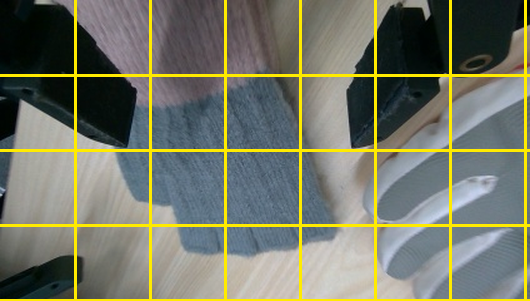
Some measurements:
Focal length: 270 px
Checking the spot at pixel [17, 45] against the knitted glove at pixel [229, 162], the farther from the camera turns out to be the knitted glove at pixel [229, 162].
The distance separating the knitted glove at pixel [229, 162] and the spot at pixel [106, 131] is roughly 6.5 cm.
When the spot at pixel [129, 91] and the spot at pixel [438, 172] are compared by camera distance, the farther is the spot at pixel [438, 172].
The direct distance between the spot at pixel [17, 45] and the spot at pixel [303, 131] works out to 11.7 cm.
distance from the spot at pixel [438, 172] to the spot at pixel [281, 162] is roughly 7.1 cm
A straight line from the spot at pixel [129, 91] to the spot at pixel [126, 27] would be 2.1 cm long.
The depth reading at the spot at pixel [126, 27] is 9.0 cm.
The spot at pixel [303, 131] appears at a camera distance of 14.9 cm.
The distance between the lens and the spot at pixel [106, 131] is 8.1 cm.
